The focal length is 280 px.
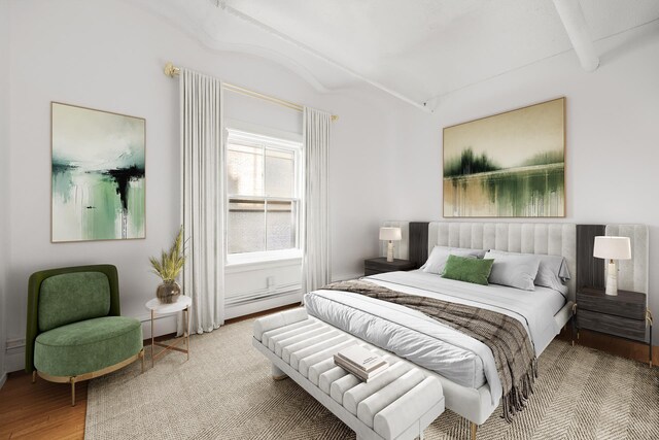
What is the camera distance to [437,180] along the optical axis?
456 centimetres

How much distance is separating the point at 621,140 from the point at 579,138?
0.35m

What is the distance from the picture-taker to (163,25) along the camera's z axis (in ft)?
9.92

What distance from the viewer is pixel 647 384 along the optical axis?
218 cm

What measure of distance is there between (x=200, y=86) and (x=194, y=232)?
1.64 m

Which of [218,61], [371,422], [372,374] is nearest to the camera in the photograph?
[371,422]

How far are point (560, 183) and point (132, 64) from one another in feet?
16.1

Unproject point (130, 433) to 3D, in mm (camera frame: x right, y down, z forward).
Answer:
(-1229, 1314, 1744)

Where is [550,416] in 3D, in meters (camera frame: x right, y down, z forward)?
(1.45, 1.29, 1.86)

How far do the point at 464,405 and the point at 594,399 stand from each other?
4.03 ft

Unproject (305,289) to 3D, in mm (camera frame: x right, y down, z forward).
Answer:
(-353, 1007, 4129)

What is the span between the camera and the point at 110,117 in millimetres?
2736

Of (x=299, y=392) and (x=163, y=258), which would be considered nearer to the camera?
(x=299, y=392)

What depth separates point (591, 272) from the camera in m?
3.06

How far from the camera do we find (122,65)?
9.19 ft

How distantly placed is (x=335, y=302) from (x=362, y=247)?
2498mm

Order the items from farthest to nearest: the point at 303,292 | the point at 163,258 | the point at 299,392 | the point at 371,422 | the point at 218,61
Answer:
the point at 303,292 > the point at 218,61 > the point at 163,258 > the point at 299,392 > the point at 371,422

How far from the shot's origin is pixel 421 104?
4605 millimetres

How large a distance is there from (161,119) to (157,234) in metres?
1.24

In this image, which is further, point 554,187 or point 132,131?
point 554,187

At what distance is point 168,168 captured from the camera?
3.08 metres

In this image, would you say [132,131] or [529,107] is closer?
[132,131]

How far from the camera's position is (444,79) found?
13.1 feet
